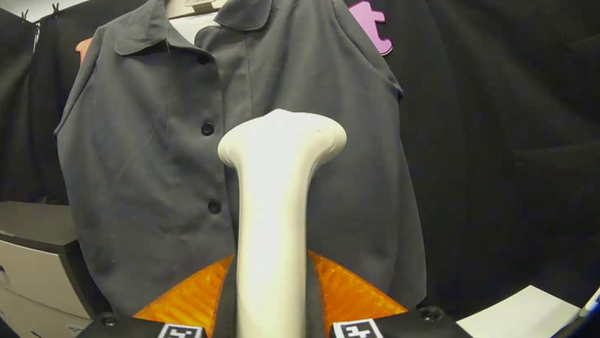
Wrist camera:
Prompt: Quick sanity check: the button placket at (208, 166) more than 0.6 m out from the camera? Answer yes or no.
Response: no

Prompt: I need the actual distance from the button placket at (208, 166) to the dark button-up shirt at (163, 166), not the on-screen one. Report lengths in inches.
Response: Around 2.4 in, point to point.

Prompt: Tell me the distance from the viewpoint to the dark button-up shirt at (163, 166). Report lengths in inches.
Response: The camera is 11.5 in from the dark button-up shirt at (163, 166).

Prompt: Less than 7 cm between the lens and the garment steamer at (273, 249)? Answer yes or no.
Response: no

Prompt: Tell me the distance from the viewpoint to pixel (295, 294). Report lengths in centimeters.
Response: Looks like 10.3 cm.

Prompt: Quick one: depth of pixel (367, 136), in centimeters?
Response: 28.9 cm.

